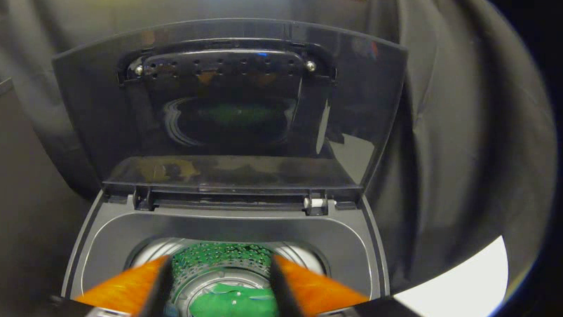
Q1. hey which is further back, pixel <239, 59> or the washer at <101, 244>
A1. It would be the washer at <101, 244>.

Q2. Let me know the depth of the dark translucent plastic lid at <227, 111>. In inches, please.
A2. Somewhere near 8.2 inches.

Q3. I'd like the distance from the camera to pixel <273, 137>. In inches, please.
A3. About 9.4 inches.

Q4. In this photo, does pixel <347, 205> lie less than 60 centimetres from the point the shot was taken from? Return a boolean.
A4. true

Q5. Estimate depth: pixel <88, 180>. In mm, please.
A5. Close to 771 millimetres.

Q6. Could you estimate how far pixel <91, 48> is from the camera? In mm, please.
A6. 135 millimetres from the camera.

